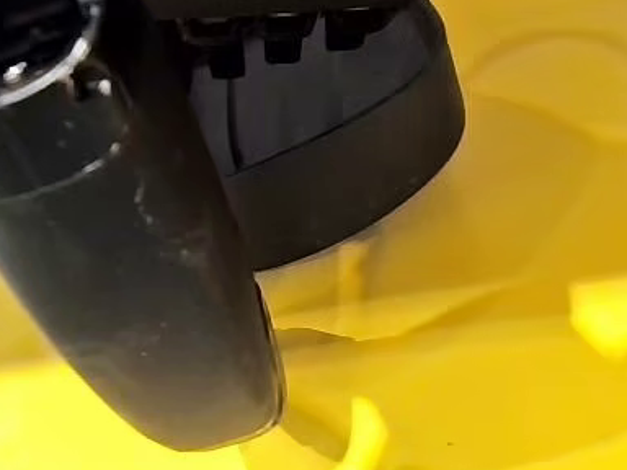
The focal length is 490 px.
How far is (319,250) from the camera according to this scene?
15.4 centimetres

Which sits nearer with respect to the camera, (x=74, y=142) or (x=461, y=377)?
(x=74, y=142)

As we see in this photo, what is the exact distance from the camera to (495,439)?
108mm

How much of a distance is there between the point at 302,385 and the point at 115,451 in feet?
0.166

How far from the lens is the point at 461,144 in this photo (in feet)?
0.581

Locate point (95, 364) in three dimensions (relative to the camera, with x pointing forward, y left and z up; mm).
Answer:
(68, 31, -18)

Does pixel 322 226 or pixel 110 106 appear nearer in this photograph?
pixel 110 106

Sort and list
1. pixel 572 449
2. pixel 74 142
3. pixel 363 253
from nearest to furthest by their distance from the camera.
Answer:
pixel 74 142, pixel 572 449, pixel 363 253

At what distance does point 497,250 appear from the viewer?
14.2cm

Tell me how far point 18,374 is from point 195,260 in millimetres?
126

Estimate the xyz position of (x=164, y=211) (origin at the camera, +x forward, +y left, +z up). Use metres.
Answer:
(0.060, 0.019, 0.003)

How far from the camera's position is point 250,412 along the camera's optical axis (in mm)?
79

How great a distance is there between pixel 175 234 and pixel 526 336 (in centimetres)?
9.2

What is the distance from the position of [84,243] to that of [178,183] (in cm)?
1.4

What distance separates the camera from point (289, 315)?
140mm

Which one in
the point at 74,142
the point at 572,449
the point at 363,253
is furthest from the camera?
the point at 363,253

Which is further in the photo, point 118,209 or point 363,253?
point 363,253

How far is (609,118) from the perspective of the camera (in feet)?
0.557

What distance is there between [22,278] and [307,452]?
7.6 cm

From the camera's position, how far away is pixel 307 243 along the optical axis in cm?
15.3

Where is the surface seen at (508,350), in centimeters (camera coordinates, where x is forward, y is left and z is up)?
(12.1, -4.3, -2.5)

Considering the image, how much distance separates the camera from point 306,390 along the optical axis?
12.4 cm
